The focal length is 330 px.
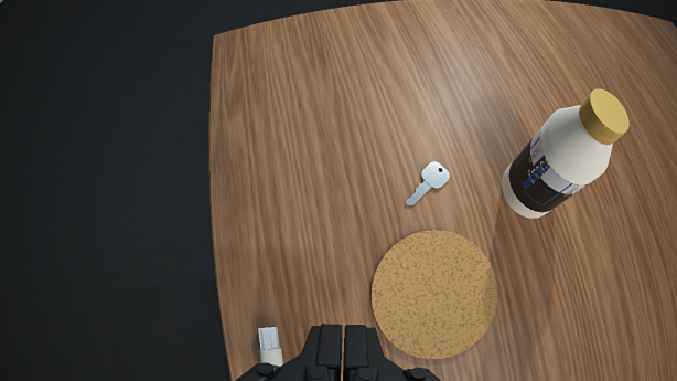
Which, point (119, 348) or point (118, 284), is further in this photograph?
point (118, 284)

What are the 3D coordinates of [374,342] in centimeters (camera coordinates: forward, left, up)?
(9.8, -1.2, -5.0)

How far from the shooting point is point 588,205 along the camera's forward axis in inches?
8.97

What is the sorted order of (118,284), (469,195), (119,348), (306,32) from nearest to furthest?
(469,195), (306,32), (119,348), (118,284)

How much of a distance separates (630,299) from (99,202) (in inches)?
52.84

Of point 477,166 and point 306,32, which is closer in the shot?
point 477,166

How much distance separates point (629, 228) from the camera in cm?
21.6

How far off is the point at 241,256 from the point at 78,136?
1.373 m

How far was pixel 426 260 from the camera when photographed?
21.8cm

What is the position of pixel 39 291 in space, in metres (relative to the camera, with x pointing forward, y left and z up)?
(0.820, 1.137, -0.388)

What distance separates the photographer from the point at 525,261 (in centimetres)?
21.6

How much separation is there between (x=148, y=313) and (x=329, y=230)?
2.807 feet

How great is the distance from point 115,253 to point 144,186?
242 millimetres

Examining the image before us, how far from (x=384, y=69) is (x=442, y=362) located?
0.253 metres

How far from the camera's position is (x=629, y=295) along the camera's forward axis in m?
0.194

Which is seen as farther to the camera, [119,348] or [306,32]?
[119,348]

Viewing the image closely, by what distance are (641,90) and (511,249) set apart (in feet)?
1.049

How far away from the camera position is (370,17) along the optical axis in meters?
0.322

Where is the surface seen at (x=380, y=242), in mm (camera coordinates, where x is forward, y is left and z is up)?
(229, -30, -37)

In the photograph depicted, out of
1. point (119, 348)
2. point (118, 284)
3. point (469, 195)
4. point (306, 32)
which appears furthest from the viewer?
point (118, 284)

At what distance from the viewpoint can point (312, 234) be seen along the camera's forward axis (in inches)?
9.20

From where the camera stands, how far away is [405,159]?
0.253m

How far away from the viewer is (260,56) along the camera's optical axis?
0.306m
